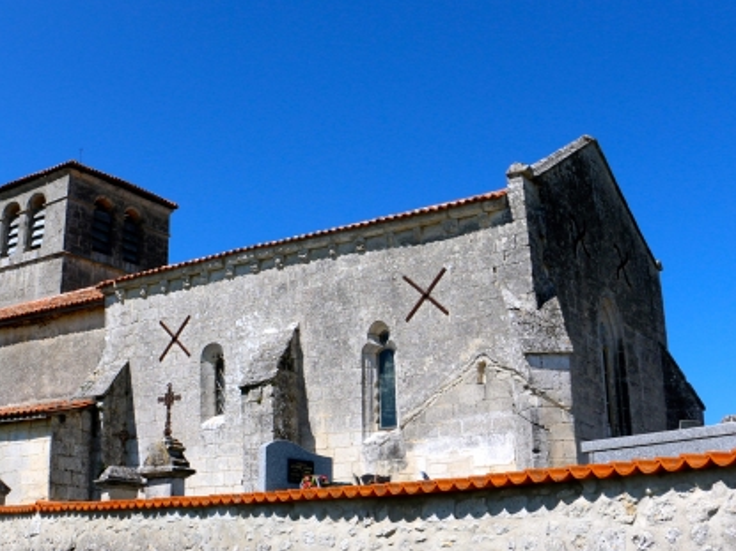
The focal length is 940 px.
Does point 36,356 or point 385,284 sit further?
point 36,356

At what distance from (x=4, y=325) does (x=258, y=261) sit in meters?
8.37

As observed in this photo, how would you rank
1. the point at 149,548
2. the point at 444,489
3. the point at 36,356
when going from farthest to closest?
the point at 36,356 → the point at 149,548 → the point at 444,489

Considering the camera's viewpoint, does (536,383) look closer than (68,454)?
Yes

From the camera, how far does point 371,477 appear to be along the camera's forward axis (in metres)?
14.7

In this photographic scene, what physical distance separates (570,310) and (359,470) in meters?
4.65

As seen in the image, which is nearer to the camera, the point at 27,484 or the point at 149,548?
the point at 149,548

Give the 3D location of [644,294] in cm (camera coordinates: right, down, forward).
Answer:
(584, 40, 2055)

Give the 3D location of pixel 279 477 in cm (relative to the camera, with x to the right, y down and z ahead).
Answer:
(-114, 258, 1200)

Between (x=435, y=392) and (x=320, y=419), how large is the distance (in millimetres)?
2423

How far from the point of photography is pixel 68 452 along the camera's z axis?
18.8m

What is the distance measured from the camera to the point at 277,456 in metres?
12.0

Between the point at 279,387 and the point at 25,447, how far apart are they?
5.76m

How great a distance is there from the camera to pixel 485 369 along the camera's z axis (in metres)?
15.8

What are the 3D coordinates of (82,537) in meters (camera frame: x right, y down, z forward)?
(-3.70, 3.40, 11.99)

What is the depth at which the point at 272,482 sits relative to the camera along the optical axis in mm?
11939

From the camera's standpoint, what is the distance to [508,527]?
7.62 m

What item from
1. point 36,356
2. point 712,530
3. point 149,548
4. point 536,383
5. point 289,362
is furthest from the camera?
point 36,356

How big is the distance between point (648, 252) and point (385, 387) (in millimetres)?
7631

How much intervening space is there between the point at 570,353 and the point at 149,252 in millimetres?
21489

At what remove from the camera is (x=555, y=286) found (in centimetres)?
1629

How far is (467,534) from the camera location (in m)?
7.87

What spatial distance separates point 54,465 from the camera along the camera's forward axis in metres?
18.4
